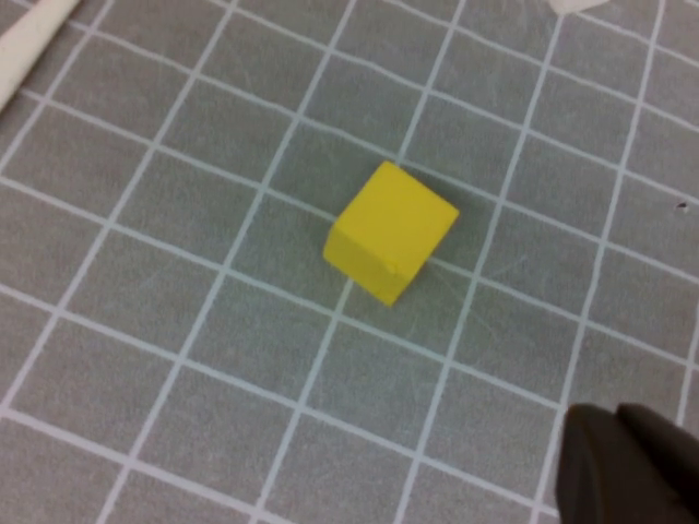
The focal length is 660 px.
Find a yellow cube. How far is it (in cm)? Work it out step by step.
Pixel: (390, 231)
Edge pixels: (353, 279), (422, 184)
Size in the image = √((422 − 353)² + (279 − 184)²) = 117 px
Actual size ≈ 4.5 cm
Distance from the camera = focal length × actual size / size in the image = 660 × 4.5 / 117 = 25.4 cm
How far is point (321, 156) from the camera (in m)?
0.276
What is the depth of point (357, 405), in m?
0.246
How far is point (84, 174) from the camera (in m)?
0.258
